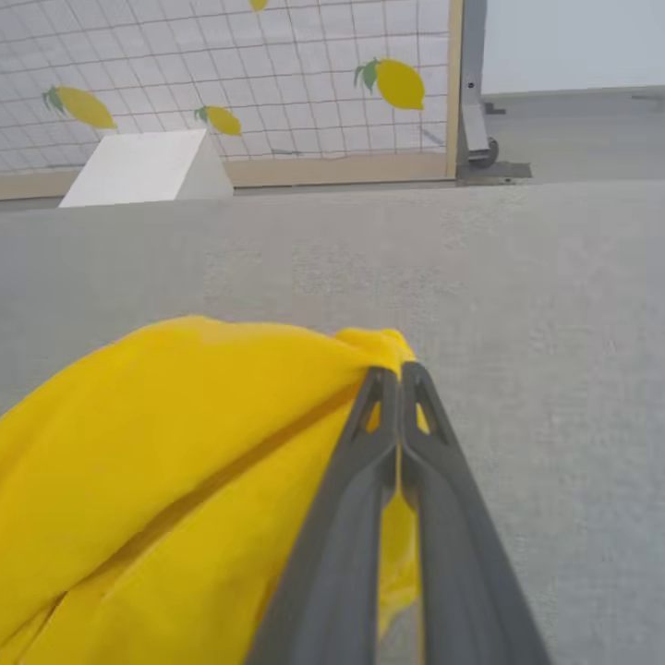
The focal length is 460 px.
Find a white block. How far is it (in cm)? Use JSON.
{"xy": [144, 166], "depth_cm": 82.1}
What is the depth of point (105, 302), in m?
0.34
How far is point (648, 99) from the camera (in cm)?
98.6
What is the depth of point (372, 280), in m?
0.33
